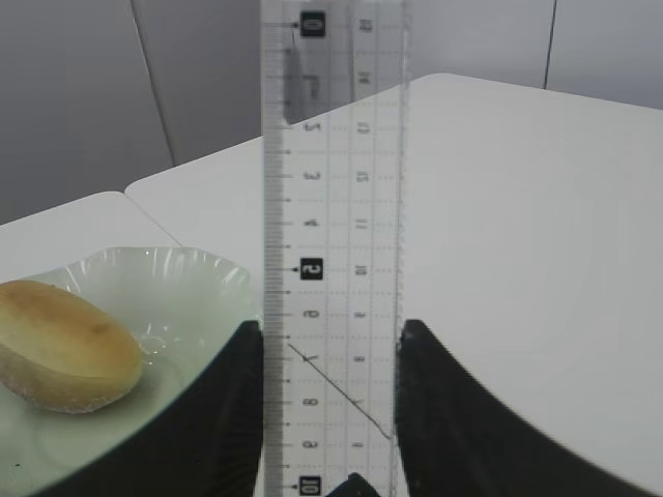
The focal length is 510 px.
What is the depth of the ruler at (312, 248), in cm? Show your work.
True span ≈ 2.8 cm
Edge pixels: (264, 248), (399, 248)
Span in the image = 399 − 264 = 135 px
Distance = focal length × true span ÷ span in the image = 510 × 2.8 ÷ 135 = 10.6 cm
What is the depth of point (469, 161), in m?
0.606
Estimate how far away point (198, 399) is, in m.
0.083
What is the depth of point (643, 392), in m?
0.306
